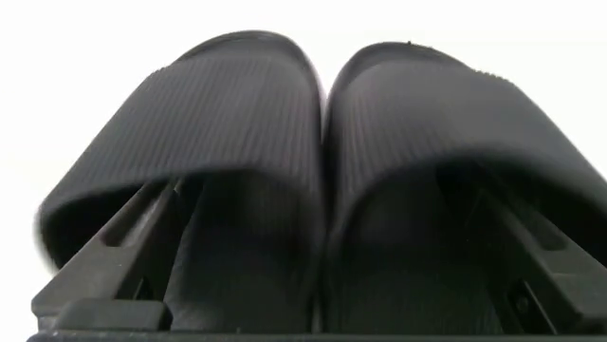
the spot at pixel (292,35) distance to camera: 15.3 cm
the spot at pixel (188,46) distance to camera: 16.7 cm
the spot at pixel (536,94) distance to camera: 15.7 cm
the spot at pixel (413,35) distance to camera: 14.4 cm
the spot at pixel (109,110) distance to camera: 20.4 cm
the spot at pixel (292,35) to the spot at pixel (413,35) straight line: 5.7 cm
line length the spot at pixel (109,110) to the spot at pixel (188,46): 8.1 cm
